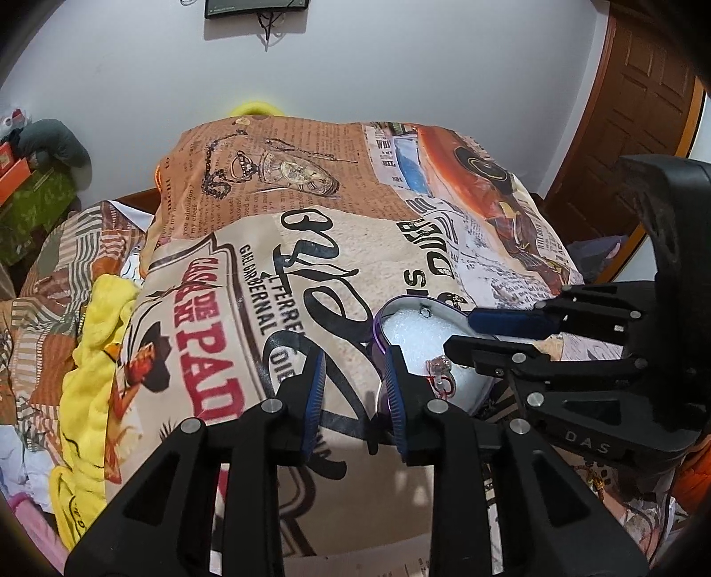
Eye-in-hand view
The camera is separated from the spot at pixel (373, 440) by 16 centimeters.
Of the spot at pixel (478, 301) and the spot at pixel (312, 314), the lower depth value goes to the spot at pixel (312, 314).
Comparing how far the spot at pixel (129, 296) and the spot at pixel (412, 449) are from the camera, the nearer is the spot at pixel (412, 449).
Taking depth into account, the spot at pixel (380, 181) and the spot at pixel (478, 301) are 32 centimeters apart.
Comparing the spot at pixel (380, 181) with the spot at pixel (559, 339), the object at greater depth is the spot at pixel (380, 181).
